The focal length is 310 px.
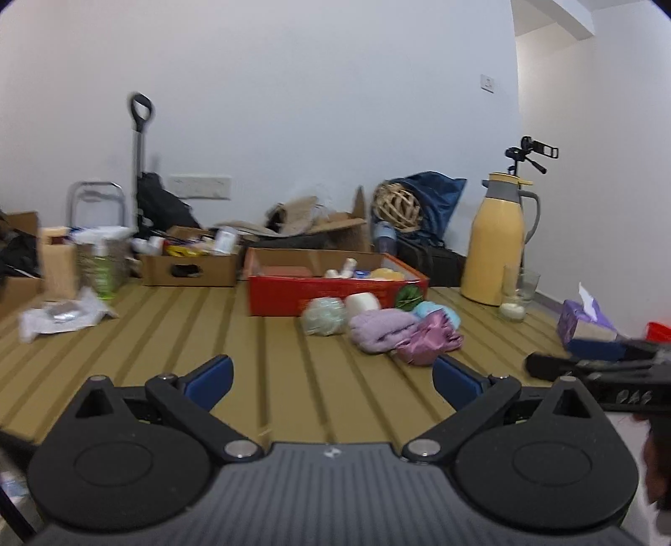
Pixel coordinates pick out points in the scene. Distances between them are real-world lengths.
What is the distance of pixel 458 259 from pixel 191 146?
3.593 feet

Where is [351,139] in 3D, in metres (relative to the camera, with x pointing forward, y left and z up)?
(1.197, -0.071, 0.577)

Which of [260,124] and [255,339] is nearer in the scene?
[255,339]

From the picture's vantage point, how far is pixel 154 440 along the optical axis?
0.055 metres

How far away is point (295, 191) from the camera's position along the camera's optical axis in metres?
1.213

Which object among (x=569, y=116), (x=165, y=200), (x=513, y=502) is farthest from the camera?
(x=569, y=116)

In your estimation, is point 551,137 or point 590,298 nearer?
point 590,298

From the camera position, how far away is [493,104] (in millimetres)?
1273

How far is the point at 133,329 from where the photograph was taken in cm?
41.2

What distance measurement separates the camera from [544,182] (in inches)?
82.92

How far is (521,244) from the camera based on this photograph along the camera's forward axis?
647 millimetres

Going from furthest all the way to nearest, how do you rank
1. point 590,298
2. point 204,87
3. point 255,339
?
point 204,87
point 590,298
point 255,339

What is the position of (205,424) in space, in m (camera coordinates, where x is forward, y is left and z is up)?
(0.069, 0.033, -0.037)

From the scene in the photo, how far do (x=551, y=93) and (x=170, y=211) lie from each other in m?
2.965

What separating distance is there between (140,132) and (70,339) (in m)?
0.754

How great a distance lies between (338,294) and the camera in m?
0.535

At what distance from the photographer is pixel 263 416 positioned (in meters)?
0.289

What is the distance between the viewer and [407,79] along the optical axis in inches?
45.72

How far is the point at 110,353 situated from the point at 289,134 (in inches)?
41.64

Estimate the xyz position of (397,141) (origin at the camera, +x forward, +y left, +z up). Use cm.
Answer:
(123.8, -27.1, 59.5)

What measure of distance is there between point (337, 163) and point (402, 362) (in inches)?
39.23

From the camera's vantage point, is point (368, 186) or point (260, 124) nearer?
point (260, 124)

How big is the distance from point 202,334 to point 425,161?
3.976 ft
